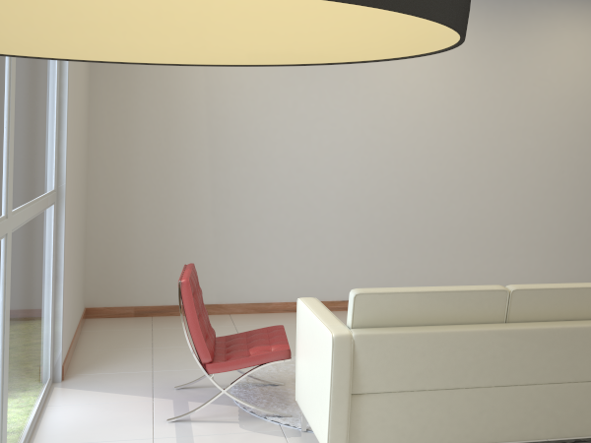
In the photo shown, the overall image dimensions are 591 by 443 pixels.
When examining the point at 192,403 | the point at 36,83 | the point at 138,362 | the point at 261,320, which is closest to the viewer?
the point at 36,83

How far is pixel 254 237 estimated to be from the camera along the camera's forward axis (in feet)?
27.2

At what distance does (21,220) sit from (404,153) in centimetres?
482

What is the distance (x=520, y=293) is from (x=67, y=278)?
11.0 ft

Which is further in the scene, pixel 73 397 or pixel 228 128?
pixel 228 128

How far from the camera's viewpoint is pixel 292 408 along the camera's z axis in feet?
17.8

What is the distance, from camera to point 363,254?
8476 mm

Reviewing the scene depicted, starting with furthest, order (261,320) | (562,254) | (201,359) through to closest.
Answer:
(562,254) > (261,320) > (201,359)

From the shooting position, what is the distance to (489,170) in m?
8.61

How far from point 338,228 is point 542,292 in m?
4.25

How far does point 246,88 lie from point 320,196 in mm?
1244

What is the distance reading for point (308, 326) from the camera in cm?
462

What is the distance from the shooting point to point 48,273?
568cm

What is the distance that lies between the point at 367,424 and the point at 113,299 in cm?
441

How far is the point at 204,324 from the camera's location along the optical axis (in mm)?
5292

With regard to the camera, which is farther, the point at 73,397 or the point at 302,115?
the point at 302,115

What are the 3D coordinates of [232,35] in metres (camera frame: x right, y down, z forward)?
(-0.08, -0.23, 1.08)

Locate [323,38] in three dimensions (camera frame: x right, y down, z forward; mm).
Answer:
(33, -219, 1033)

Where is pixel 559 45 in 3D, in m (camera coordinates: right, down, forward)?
(2.70, -1.78, 8.62)

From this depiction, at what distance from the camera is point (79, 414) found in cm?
534

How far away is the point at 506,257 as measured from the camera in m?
8.72

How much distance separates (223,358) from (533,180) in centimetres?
457

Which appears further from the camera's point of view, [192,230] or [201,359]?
[192,230]
